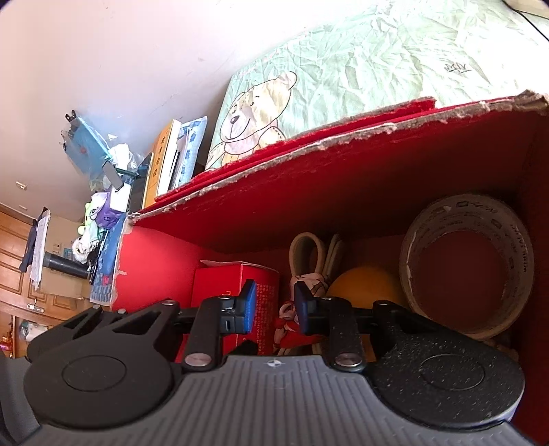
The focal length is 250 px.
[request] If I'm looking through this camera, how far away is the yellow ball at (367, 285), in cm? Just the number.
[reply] 14.4
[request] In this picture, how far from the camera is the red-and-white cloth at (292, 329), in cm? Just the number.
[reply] 16.6
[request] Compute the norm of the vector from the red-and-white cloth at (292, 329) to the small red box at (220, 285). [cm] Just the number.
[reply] 8.1
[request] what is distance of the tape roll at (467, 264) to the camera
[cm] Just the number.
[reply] 14.8
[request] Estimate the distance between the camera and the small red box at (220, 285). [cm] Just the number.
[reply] 21.7
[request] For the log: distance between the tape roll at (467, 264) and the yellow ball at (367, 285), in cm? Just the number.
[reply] 8.6
